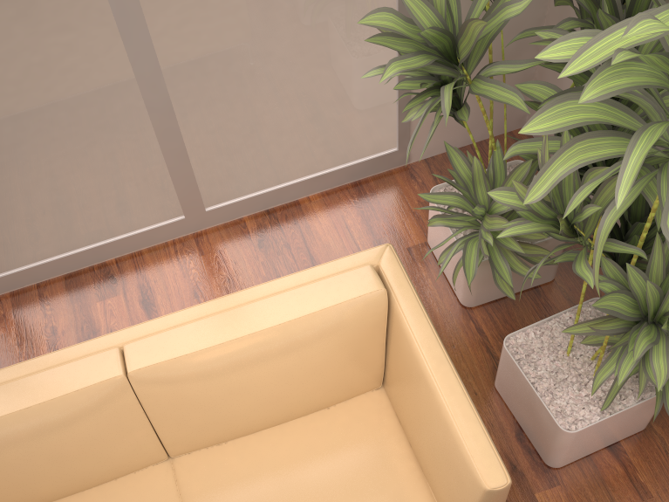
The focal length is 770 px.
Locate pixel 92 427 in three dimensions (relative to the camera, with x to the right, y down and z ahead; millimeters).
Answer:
(-720, 518, 2207)

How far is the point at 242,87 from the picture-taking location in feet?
10.1

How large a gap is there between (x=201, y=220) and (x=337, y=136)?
0.71 meters

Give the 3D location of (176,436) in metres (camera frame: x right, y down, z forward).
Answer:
(-0.50, 0.58, 2.37)

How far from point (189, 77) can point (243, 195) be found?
0.68 meters

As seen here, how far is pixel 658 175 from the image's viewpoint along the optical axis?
158cm

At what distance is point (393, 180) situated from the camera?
369 cm

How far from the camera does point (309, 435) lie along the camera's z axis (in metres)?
2.46

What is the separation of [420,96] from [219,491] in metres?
1.43

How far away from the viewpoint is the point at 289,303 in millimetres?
2280

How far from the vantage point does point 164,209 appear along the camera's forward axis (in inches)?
134

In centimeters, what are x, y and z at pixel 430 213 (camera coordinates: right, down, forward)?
(40, -15, 327)

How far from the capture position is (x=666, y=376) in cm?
192

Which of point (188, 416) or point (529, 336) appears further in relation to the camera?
point (529, 336)

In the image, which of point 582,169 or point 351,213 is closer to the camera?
point 582,169

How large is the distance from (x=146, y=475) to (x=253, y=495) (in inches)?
14.8

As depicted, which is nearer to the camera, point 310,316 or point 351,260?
point 310,316

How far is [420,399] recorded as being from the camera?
7.32ft

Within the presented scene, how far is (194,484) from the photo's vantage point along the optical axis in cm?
239

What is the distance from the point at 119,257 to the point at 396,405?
5.43ft

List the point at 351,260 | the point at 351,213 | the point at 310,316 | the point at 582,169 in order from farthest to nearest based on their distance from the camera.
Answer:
the point at 351,213
the point at 582,169
the point at 351,260
the point at 310,316

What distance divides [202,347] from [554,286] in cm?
167

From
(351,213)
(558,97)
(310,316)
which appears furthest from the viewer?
(351,213)
